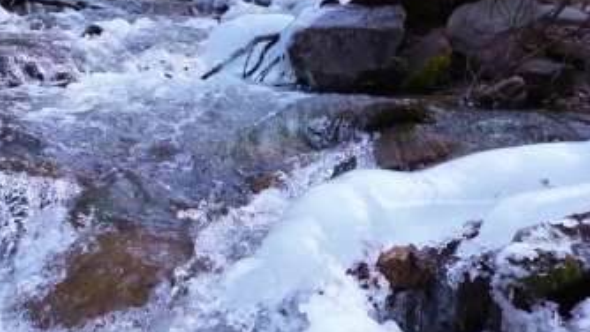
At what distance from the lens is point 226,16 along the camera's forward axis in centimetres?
847

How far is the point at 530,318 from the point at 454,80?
3382 millimetres

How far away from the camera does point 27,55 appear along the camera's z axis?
6246 mm

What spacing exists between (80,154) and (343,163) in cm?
126

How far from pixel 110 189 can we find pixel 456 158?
1485 millimetres

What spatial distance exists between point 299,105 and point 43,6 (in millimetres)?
4134

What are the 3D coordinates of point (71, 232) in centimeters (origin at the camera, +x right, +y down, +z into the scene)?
(-89, 26, 367)

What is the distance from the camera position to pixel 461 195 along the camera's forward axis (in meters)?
3.36

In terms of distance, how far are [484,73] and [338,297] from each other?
322cm

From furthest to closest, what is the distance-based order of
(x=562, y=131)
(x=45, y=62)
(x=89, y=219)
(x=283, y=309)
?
(x=45, y=62)
(x=562, y=131)
(x=89, y=219)
(x=283, y=309)

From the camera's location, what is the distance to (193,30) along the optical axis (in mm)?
7781

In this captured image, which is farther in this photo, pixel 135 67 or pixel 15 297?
pixel 135 67

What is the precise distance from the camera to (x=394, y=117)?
191 inches

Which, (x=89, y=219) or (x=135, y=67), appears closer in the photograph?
(x=89, y=219)

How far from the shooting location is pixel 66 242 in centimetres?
360

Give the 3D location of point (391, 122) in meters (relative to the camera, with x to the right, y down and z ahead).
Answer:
(0.48, -0.22, 4.83)

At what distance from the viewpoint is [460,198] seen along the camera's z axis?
3344 mm

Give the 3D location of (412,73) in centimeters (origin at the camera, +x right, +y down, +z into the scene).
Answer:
(73, -58, 597)

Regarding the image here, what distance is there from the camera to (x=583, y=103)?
216 inches

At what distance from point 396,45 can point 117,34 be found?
2.42 m

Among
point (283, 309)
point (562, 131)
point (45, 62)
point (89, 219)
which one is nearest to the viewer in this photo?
point (283, 309)

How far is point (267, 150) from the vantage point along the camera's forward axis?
470 cm

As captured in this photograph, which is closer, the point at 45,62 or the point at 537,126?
the point at 537,126
